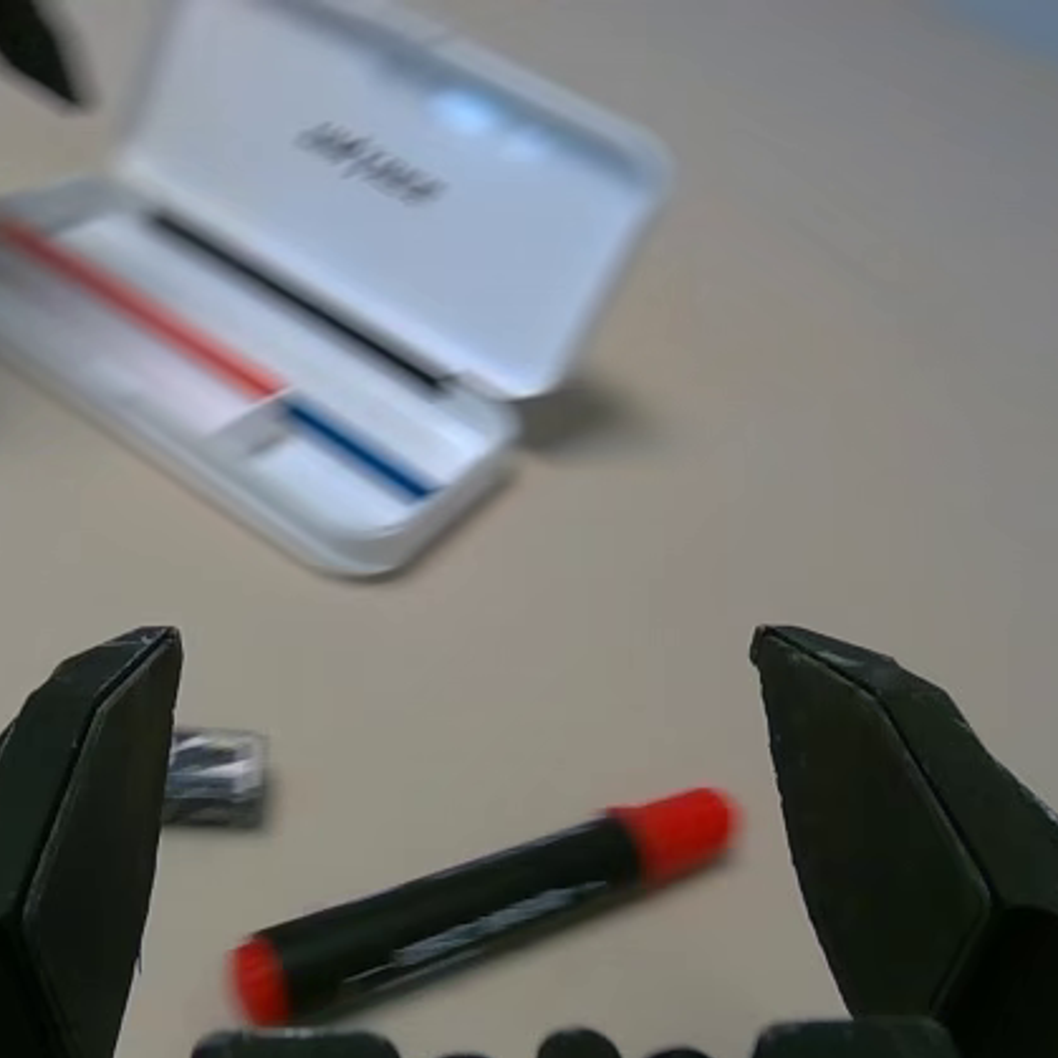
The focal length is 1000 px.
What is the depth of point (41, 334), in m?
0.305
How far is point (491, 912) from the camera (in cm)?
19.3
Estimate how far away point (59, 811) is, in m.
0.084
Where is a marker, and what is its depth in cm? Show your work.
Location: (478, 902)
Edges: (471, 862), (499, 941)
Size in the image = √((499 − 471)² + (941 − 862)²) = 84 px
Physical size ≈ 1.6 cm
Depth = focal length × physical size / size in the image = 1000 × 1.6 / 84 = 19.0 cm
